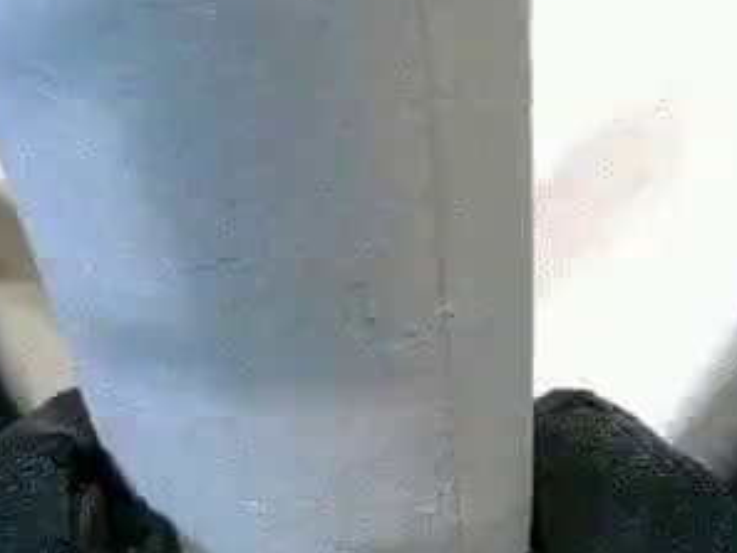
1. How far does the leg at (x=256, y=189) sit from pixel (x=336, y=522)? A rough figure will do.
31 mm
2. What depth would a depth sensor at the camera report for the leg at (x=256, y=189)? A rough figure will do.
70 mm
3. How far do you reckon pixel (x=341, y=370) is from pixel (x=306, y=212)? A rough figure will do.
14 mm
4. How far does the camera sit from pixel (x=306, y=212)? A rough figure will do.
71 mm
